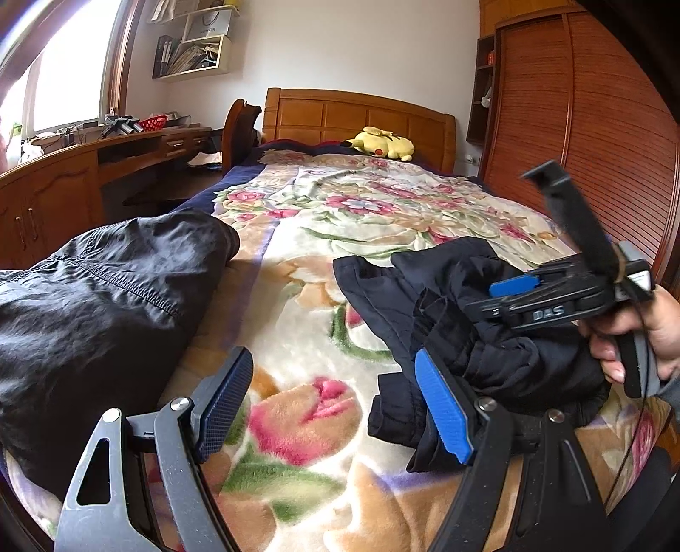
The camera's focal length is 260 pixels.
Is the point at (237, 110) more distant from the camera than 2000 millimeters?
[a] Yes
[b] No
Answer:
[b]
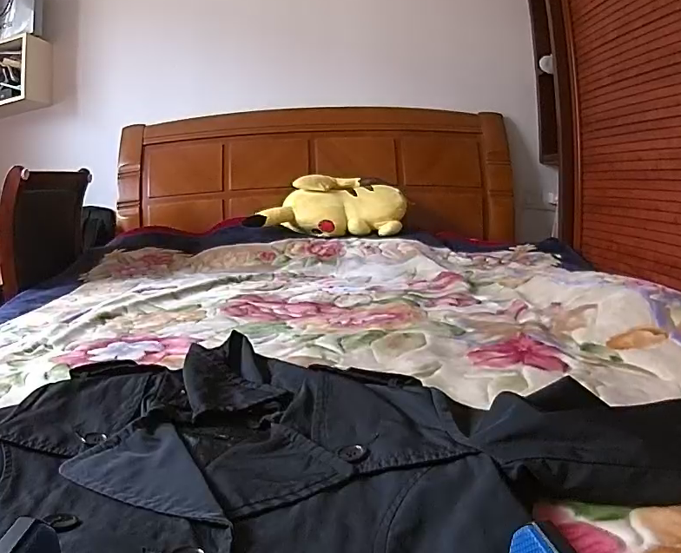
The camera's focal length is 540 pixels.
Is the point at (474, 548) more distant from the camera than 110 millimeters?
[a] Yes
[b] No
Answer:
[a]
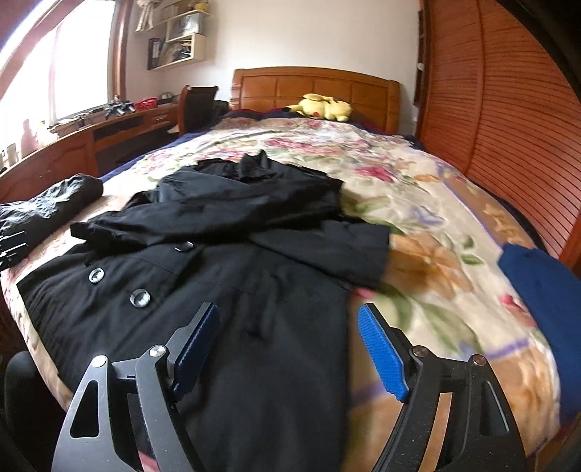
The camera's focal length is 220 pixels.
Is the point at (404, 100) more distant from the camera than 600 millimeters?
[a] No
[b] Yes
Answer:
[b]
